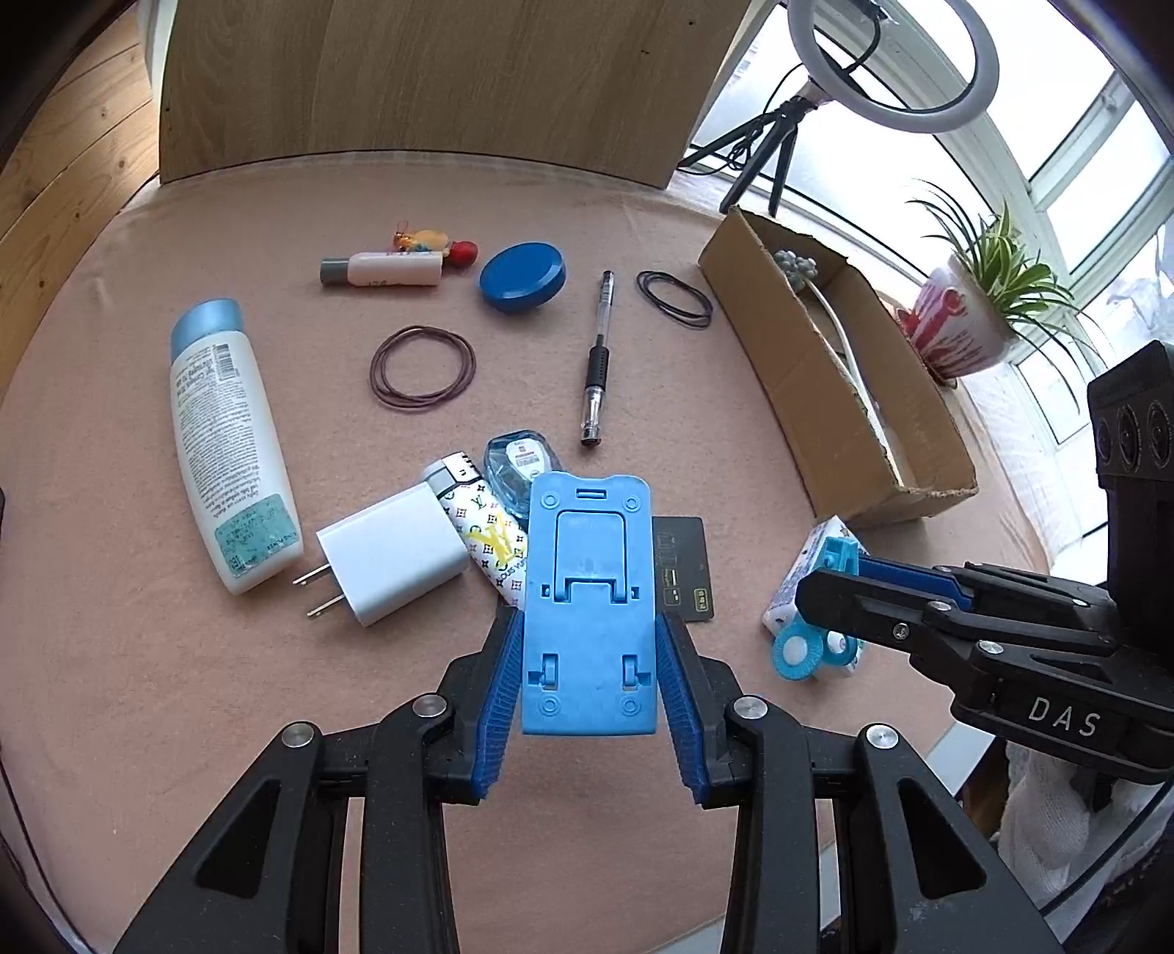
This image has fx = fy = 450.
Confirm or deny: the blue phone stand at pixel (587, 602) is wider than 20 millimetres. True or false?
true
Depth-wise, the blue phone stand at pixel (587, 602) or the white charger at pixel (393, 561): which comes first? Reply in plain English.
The blue phone stand is the nearer one.
